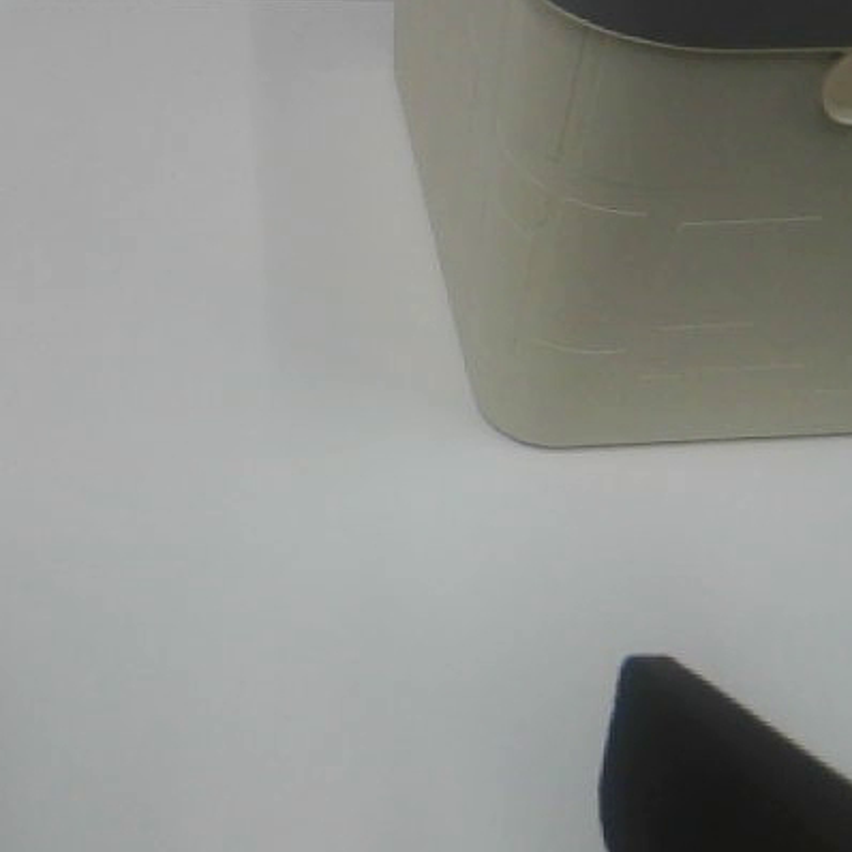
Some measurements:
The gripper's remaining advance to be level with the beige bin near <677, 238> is 26.2 cm.
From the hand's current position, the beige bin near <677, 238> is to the right.
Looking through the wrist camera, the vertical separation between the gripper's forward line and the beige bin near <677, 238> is 1.1 cm up.
